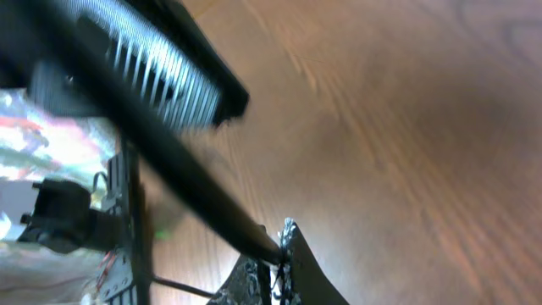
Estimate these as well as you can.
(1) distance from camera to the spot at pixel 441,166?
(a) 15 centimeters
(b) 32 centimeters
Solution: (b)
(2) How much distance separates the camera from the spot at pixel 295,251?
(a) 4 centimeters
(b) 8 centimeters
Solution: (b)
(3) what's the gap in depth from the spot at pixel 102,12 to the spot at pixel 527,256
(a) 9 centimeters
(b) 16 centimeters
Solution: (b)
